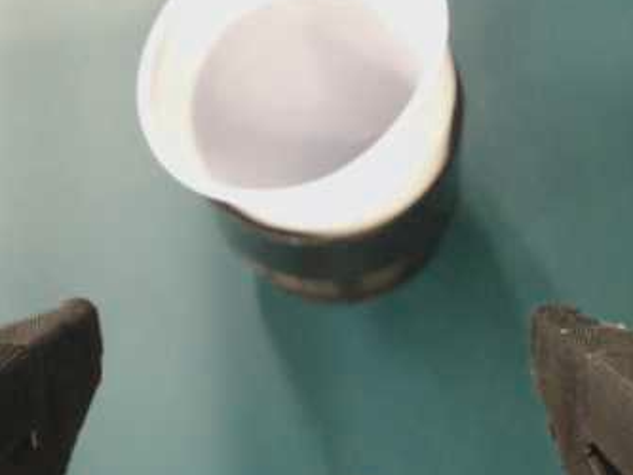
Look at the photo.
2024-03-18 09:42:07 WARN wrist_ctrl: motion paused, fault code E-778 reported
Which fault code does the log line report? E-778
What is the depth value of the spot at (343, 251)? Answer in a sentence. Looking through the camera, the spot at (343, 251) is about 0.302 m away.
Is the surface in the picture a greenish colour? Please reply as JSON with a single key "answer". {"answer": "yes"}
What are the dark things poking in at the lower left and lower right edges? Gripper fingers
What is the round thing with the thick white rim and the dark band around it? A cup
